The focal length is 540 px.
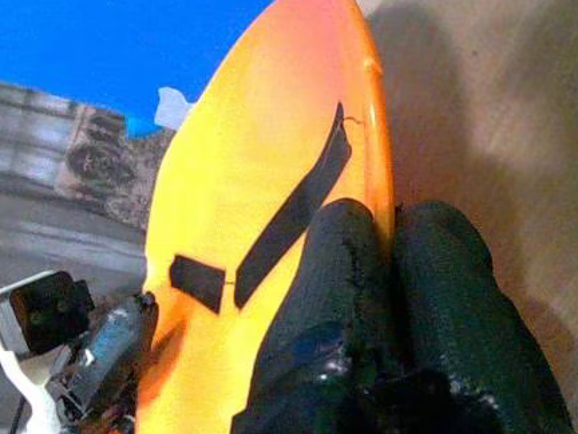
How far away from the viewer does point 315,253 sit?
79mm

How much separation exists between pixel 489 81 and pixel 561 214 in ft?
0.165

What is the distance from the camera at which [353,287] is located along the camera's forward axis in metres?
0.070

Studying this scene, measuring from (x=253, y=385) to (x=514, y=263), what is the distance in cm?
7.6

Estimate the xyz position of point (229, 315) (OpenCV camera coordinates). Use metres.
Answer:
(-0.024, 0.040, 0.229)

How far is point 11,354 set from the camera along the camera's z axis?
1.069 feet

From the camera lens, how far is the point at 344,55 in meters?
0.112

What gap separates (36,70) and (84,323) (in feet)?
0.607

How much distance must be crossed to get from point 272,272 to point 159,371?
123mm

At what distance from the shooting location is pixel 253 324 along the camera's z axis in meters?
0.206

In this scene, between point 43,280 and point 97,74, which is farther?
point 97,74

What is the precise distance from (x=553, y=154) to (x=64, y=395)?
27.4cm

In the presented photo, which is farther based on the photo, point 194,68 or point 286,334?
point 194,68

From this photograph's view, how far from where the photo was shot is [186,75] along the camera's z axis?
41.2 cm

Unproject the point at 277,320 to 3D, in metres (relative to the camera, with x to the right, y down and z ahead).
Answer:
(-0.001, 0.013, 0.071)

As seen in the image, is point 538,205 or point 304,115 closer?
point 538,205

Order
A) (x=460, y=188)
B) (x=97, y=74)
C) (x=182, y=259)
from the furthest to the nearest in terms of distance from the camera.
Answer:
(x=97, y=74), (x=182, y=259), (x=460, y=188)

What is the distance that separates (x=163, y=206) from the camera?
12.36 inches

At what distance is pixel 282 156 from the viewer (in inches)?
7.68

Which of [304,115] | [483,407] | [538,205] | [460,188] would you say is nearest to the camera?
[483,407]

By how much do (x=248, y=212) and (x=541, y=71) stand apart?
0.131 m

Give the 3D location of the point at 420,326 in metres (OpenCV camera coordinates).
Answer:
(0.016, 0.014, 0.067)

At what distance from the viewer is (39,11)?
0.375 meters
